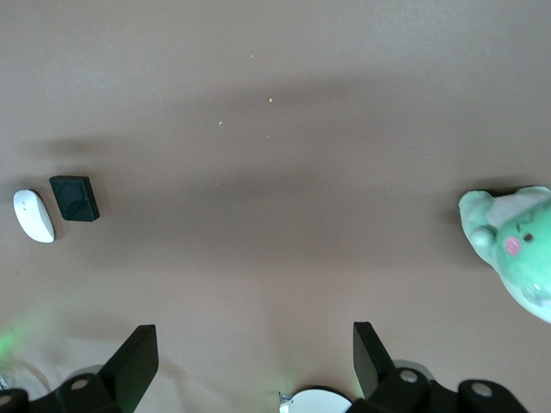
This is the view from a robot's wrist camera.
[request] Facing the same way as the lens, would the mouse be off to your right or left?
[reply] Left.
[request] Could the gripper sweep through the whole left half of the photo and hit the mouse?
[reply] Yes.
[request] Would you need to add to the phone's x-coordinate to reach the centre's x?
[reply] Yes.
